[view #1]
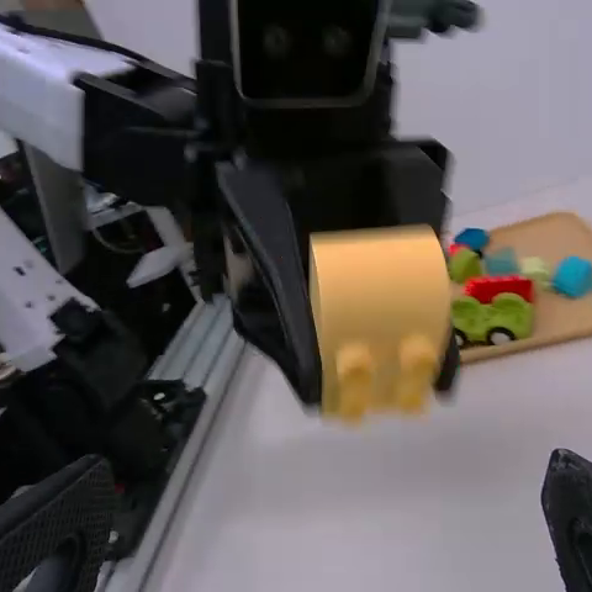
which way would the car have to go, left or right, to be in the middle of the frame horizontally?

Left

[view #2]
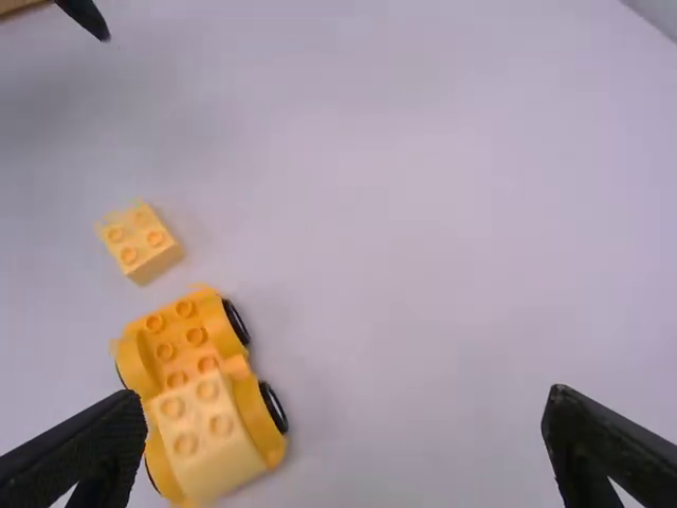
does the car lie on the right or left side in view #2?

Left

